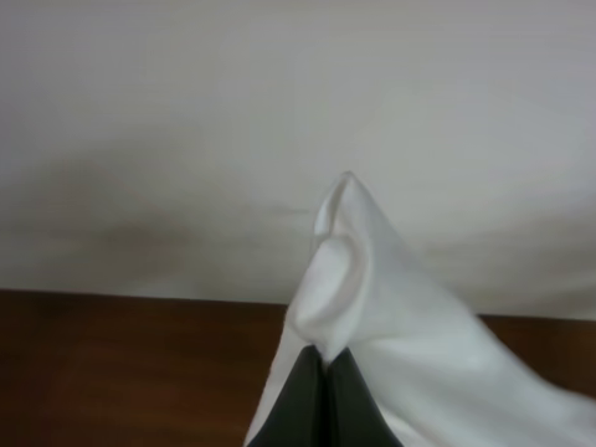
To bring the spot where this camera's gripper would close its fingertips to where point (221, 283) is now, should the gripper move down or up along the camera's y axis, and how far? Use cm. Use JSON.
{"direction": "down", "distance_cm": 3.9}

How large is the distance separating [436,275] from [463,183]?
0.442 ft

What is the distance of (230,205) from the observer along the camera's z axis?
388 millimetres

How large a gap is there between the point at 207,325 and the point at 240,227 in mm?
164

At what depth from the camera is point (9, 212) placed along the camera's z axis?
443mm

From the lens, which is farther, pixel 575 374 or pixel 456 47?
pixel 575 374

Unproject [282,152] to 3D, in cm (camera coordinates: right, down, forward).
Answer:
(-1.2, -5.8, 33.1)

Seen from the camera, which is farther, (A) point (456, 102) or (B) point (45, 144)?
(B) point (45, 144)

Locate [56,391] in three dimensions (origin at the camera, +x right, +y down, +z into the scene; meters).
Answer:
(-0.271, 0.190, 0.473)

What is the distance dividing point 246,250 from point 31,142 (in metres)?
0.213

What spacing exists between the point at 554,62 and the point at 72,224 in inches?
18.10

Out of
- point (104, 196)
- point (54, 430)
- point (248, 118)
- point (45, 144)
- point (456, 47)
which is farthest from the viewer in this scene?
point (54, 430)

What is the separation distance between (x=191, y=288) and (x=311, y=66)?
336 mm

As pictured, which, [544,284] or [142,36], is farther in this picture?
[544,284]

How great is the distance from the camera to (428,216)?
36.2 centimetres

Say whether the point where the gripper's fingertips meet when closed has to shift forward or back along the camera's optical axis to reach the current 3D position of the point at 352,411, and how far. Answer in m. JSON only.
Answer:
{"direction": "back", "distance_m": 0.032}

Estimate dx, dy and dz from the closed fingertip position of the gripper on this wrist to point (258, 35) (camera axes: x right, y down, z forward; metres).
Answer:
(-0.032, -0.155, 0.167)

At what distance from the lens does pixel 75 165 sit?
37.6cm

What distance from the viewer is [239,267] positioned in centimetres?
46.6

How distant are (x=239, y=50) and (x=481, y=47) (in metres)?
0.157

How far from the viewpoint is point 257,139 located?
12.81 inches

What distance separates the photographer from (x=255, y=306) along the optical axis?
0.518 metres

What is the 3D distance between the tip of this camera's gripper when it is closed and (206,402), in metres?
0.398

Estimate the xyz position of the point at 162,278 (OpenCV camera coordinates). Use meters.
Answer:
(-0.164, 0.067, 0.504)

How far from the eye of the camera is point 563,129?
27.7cm

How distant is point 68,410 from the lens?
0.457 m

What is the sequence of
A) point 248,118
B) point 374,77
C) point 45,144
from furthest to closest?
point 45,144
point 248,118
point 374,77
